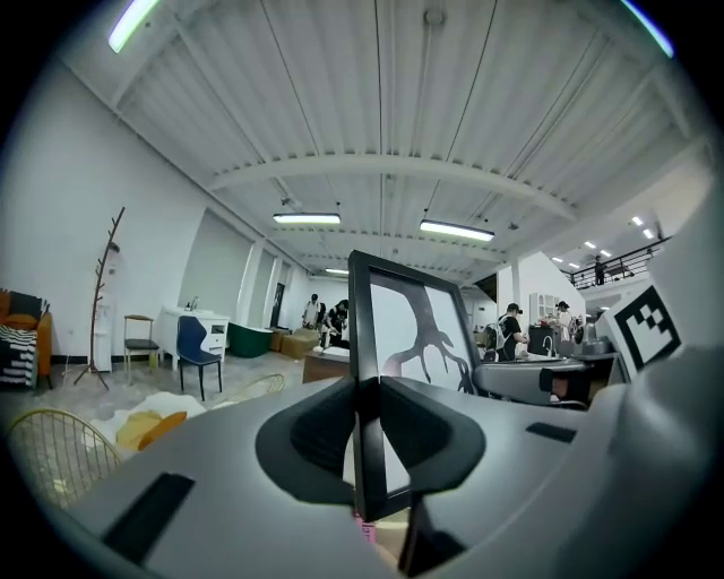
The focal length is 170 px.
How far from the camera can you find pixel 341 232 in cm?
342.6

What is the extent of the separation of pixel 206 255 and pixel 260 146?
2040 mm

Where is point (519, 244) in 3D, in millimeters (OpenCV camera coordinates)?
(2924, -870, 2487)

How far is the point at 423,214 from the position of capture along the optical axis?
97.44 inches

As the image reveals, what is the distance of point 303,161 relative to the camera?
1.64m

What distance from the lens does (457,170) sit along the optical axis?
143.2 cm

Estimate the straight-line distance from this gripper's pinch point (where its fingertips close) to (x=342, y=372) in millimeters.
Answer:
1408

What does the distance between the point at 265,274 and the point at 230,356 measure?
2.20 m

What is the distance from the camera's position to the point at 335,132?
133.1 centimetres

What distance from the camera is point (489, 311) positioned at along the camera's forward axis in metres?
4.55

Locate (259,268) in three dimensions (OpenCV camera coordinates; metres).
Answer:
(-2.538, -0.550, 3.770)

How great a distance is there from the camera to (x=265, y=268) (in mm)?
3979

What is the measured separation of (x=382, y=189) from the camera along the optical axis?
210.6 centimetres

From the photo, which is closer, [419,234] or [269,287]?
[419,234]

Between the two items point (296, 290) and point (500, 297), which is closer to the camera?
point (500, 297)

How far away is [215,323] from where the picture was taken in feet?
7.14

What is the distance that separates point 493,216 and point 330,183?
8.008 feet

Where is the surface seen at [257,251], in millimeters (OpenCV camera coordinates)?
(-2453, -912, 3517)

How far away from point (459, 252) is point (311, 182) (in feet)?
9.73

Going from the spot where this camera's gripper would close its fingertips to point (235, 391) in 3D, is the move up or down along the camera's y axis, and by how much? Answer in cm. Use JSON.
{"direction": "down", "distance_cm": 114.3}

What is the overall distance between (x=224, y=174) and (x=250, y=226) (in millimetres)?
1467

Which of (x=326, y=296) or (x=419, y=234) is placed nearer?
(x=419, y=234)

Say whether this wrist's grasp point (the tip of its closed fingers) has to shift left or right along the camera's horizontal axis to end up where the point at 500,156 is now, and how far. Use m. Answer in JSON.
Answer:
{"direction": "right", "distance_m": 1.385}

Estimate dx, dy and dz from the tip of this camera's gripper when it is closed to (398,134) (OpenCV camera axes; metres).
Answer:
(0.325, -1.560, 1.164)

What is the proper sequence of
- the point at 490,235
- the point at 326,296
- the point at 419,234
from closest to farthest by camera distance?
the point at 490,235 < the point at 419,234 < the point at 326,296

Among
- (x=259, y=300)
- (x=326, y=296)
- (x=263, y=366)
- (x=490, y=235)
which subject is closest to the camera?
(x=490, y=235)

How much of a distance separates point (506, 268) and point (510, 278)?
0.902 ft
